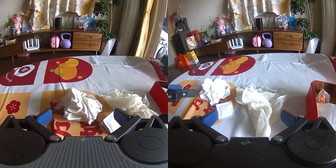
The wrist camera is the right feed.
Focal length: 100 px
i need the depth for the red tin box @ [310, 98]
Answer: About 0.237m.
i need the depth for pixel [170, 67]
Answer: About 2.362m.
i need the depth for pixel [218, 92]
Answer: About 0.307m.
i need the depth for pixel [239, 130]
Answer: About 0.229m.
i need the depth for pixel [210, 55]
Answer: About 2.062m.
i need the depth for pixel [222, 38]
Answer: About 1.734m.
